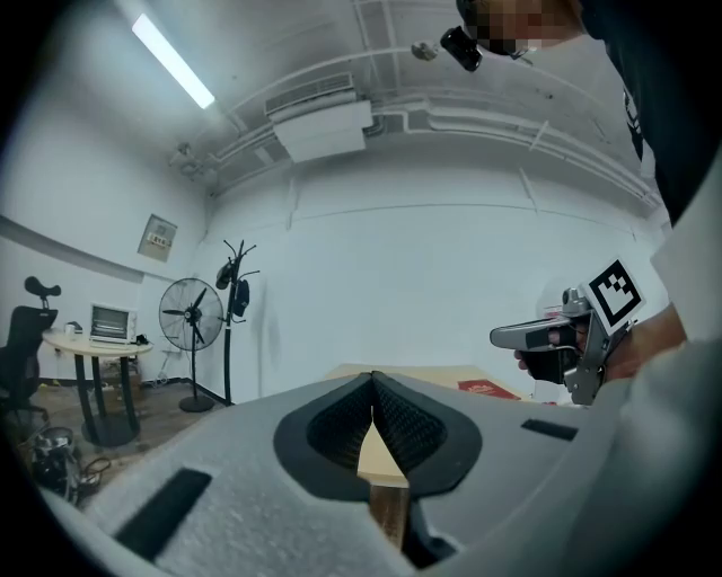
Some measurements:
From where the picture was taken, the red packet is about 0.565 metres away.
